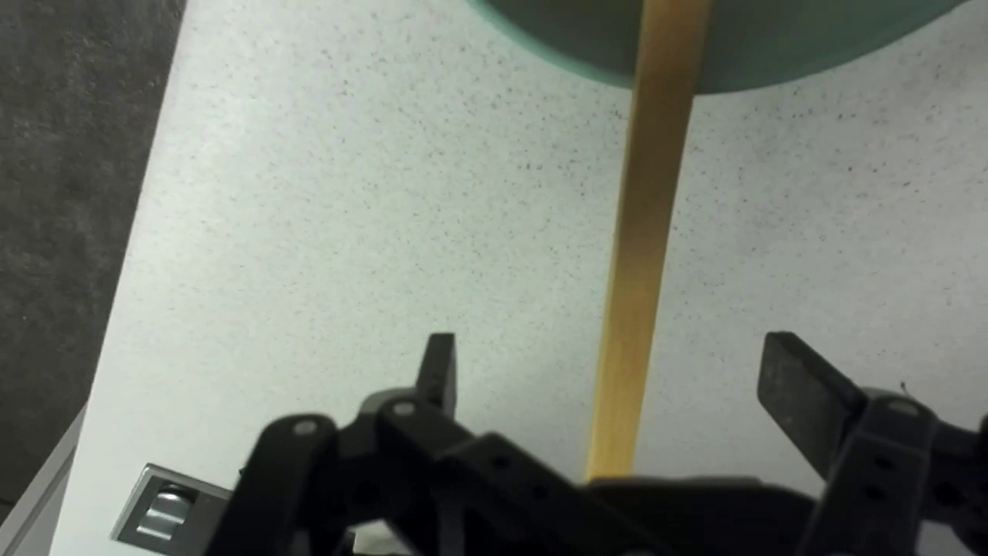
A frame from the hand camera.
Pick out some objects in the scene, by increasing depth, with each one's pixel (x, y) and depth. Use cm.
green bowl: [750, 44]; 18.9 cm
metal latch: [167, 512]; 66.7 cm

